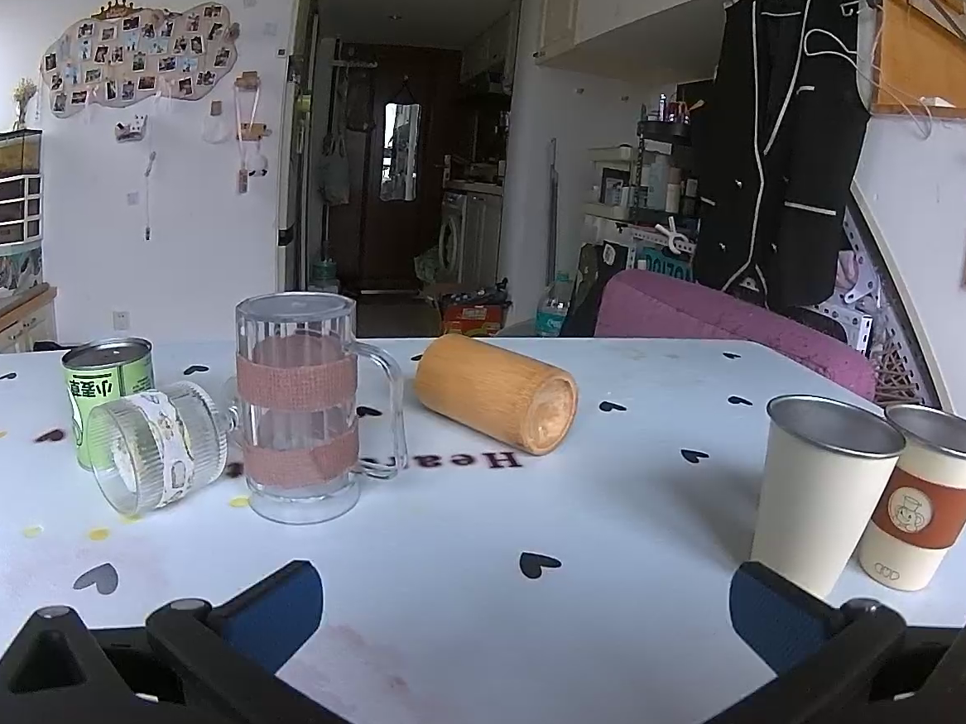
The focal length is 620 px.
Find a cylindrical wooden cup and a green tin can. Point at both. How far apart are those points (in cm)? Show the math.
Cylindrical wooden cup: at (516, 399), depth ≈ 45.8 cm
Green tin can: at (106, 369), depth ≈ 35.5 cm
Offset across the image ≈ 28.4 cm
Depth offset = 45.8 - 35.5 = 10.3 cm
Distance = √(offset across the image² + depth offset²) = √(28.4² + 10.3²) = 30.2 cm
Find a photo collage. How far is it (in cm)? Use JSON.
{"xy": [134, 55], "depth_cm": 184.4}
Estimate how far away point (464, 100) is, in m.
4.05
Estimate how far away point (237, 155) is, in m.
2.17
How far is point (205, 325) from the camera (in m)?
2.40
